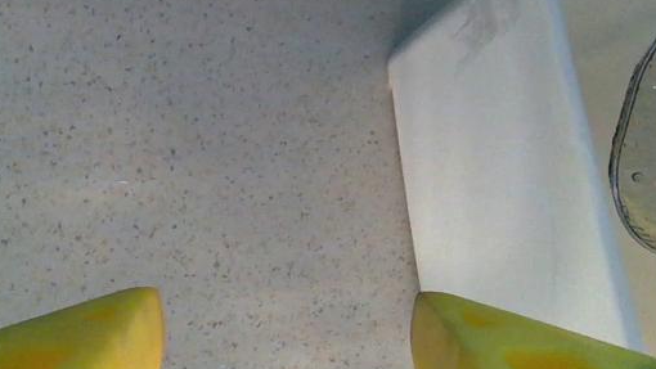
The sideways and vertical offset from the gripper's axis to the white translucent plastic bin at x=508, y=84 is 13.4 cm right and 3.7 cm down.
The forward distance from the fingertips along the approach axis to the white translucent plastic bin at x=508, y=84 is 21.8 cm.
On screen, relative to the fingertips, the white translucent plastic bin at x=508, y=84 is higher.
